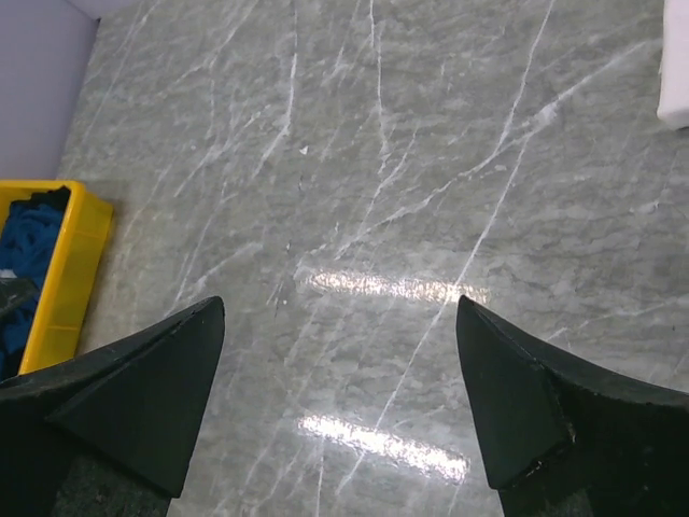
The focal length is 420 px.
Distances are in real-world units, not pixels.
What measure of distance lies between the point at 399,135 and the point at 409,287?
14.3 centimetres

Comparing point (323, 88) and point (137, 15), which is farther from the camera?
point (137, 15)

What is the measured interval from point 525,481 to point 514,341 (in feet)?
0.100

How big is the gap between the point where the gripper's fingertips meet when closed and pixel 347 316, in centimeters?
23.3

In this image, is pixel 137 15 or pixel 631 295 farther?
pixel 137 15

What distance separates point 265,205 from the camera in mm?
454

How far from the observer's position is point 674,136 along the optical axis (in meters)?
0.289

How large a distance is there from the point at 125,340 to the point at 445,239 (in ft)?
0.922

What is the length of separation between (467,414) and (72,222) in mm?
512

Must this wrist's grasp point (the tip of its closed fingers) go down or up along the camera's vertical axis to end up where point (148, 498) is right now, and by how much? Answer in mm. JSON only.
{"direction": "down", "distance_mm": 38}

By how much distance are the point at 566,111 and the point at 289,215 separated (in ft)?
0.871

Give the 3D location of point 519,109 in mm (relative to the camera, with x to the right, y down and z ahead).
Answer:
(136, -120, 344)

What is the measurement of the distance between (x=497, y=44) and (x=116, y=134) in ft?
1.790

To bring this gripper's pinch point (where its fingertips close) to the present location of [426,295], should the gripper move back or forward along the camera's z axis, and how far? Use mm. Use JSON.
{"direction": "forward", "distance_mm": 199}

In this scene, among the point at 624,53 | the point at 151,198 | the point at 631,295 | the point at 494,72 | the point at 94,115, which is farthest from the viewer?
the point at 94,115

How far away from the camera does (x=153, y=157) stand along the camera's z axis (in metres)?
0.570

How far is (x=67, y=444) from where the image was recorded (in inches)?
2.76

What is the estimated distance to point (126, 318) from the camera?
0.525m

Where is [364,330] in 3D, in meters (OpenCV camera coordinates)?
(0.010, 0.064, 0.368)

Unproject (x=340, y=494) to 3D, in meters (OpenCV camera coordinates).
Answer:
(-0.010, 0.197, 0.347)

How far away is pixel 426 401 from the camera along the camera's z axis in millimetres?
330

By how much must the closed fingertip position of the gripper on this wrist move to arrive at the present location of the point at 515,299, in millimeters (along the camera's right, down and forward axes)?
(126, 14, 166)

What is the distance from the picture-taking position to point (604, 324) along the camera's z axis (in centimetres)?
28.5

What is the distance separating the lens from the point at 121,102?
641 millimetres

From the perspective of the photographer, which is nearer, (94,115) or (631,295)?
(631,295)

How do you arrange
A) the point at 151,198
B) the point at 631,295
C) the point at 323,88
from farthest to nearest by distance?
the point at 151,198, the point at 323,88, the point at 631,295

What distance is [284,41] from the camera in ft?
1.625
